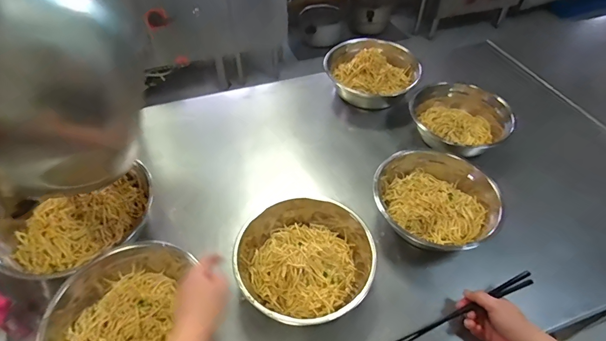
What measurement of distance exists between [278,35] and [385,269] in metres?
1.75

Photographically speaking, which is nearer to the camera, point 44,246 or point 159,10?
point 44,246

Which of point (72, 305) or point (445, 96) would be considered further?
point (445, 96)

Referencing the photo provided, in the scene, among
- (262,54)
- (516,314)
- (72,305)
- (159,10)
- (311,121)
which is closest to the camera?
(516,314)

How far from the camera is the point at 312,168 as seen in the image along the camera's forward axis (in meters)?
0.83

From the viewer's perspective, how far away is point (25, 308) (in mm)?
610

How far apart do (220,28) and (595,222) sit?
1.71m

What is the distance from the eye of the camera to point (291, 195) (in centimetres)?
82.8

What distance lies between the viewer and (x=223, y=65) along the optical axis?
208.1 centimetres

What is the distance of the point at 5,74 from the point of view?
1.192 feet

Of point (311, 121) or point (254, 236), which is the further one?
point (311, 121)

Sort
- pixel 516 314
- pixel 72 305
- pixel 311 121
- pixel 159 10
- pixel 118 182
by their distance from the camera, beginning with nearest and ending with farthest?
pixel 516 314 → pixel 72 305 → pixel 118 182 → pixel 311 121 → pixel 159 10

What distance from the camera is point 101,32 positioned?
40.4cm

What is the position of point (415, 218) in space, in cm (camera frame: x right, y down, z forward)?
(21.1, 9.0, 67.7)

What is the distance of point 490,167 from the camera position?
91.1cm

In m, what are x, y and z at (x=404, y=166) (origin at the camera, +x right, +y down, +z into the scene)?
(0.218, -0.009, 0.775)

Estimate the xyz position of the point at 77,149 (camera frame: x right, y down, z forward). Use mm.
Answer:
(-272, -25, 434)

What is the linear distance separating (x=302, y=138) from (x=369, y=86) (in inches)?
8.59

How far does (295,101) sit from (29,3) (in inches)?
24.07

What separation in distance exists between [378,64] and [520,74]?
0.49 m

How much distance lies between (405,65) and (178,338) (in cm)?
87.8

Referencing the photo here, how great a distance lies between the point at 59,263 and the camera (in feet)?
2.03

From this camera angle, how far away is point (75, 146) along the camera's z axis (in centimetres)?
43.2
